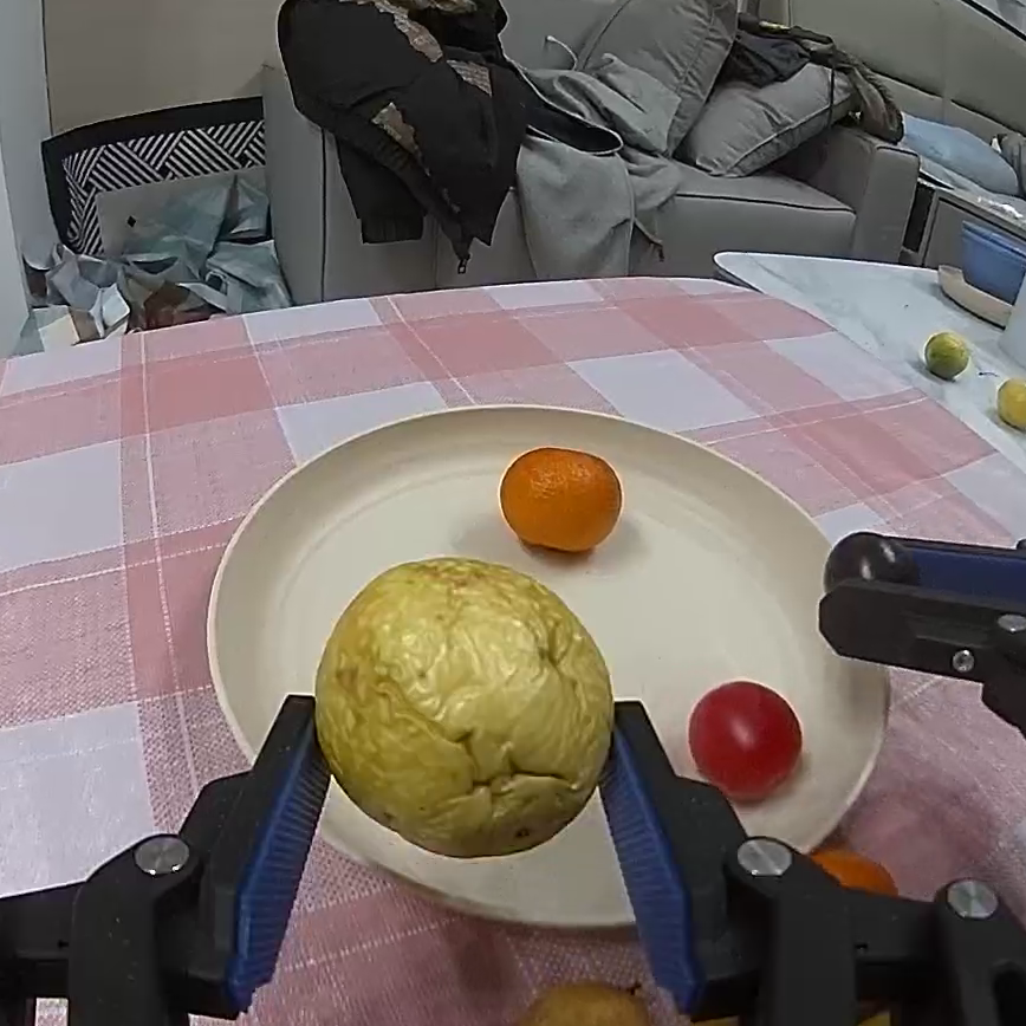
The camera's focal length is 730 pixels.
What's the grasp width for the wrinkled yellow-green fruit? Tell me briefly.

Around 0.042 m across.

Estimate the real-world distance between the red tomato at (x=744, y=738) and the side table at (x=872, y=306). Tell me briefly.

0.820 m

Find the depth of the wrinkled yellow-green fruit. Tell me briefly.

Depth: 0.089 m.

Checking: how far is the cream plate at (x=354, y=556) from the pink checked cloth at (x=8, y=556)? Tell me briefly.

roughly 0.133 m

